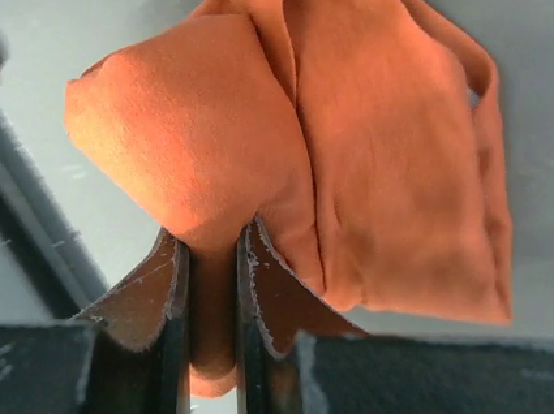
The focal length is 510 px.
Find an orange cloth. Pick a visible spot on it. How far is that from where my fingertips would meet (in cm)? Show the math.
Where the fingertips would meet: at (219, 226), depth ~ 14.9 cm
Orange cloth: at (305, 100), depth ~ 13.2 cm
Ahead = object depth - fingertip depth = 13.2 - 14.9 = -1.7 cm
Right of the fingertips ~ 2.3 cm
Down from the fingertips ~ -3.5 cm
Distance = sqrt(ahead**2 + right**2 + down**2) = sqrt((-1.7)**2 + 2.3**2 + (-3.5)**2) = 4.5 cm
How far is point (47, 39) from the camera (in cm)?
17.4
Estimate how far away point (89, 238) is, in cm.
19.7
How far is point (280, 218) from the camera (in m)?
0.128
